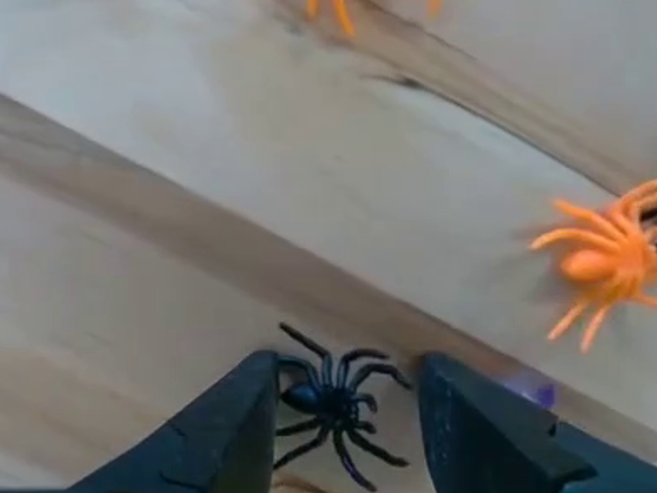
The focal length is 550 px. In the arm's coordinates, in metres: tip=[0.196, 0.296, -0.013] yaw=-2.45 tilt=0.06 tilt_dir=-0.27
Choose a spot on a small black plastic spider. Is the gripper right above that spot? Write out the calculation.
Small black plastic spider: at (320, 393)
Spot straight below the gripper: (351, 370)
Error right in the picture ≈ -0.007 m
Error up in the picture ≈ -0.005 m
Picture right, in the arm's axes = (cos(yaw), sin(yaw)) = (cos(-2.45), sin(-2.45)) = (-0.770, -0.638)
Picture up, in the arm's axes = (-sin(yaw), cos(yaw)) = (0.638, -0.770)
Move = error right × picture right + error up × picture up = -0.007 × (-0.770, -0.638) + (-0.005) × (0.638, -0.770) = (0.002, 0.008) m
Target = tip + move = (0.196, 0.296) + (0.002, 0.008) = (0.198, 0.304) m
Distance to move = √(0.002² + 0.008²) = 0.008 m
Lined up (within 0.02 m)? 0.008 < 0.02, so yes
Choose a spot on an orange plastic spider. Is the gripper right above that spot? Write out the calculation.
Orange plastic spider: at (612, 267)
Spot straight below the gripper: (351, 370)
Error right in the picture ≈ 0.050 m
Error up in the picture ≈ 0.022 m
Picture right, in the arm's axes = (cos(yaw), sin(yaw)) = (cos(-2.45), sin(-2.45)) = (-0.770, -0.638)
Picture up, in the arm's axes = (-sin(yaw), cos(yaw)) = (0.638, -0.770)
Move = error right × picture right + error up × picture up = 0.050 × (-0.770, -0.638) + 0.022 × (0.638, -0.770) = (-0.024, -0.049) m
Target = tip + move = (0.196, 0.296) + (-0.024, -0.049) = (0.172, 0.247) m
Distance to move = √((-0.024)² + (-0.049)²) = 0.055 m
Lined up (within 0.02 m)? 0.055 ≥ 0.02, so no
